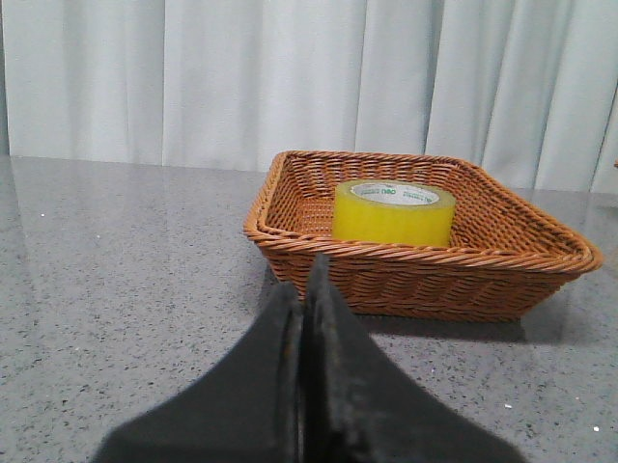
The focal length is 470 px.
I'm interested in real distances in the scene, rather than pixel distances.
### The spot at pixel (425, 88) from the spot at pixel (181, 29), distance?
Roughly 38.9cm

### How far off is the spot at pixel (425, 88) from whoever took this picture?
Roughly 75.4cm

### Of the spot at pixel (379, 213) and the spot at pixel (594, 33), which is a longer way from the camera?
The spot at pixel (594, 33)

